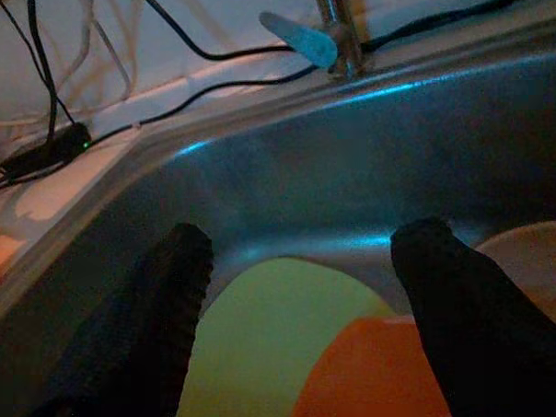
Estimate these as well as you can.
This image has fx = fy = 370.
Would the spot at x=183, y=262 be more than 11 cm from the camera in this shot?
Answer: no
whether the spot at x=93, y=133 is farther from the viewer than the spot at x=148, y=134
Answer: yes
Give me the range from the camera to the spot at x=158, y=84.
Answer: About 47.4 cm from the camera.
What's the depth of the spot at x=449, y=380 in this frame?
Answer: I'd estimate 7.1 cm.
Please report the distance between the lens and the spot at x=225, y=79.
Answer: I'd estimate 43.6 cm.
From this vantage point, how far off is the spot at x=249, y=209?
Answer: 41.7 cm, roughly.
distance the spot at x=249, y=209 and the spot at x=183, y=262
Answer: It's about 33.6 cm.
